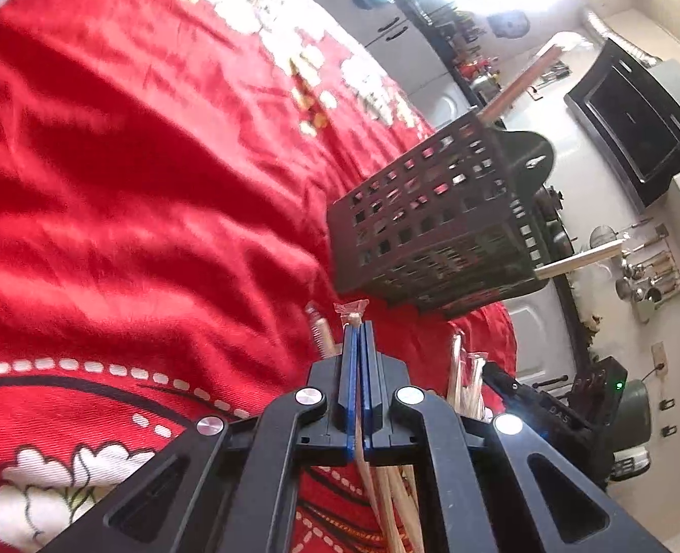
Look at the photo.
please estimate depth for the spot at pixel (328, 396)
Roughly 3.4 inches.
please estimate depth for the spot at pixel (545, 35)
Roughly 55.5 inches.
please estimate depth for the spot at pixel (549, 472)
Roughly 1.9 inches.
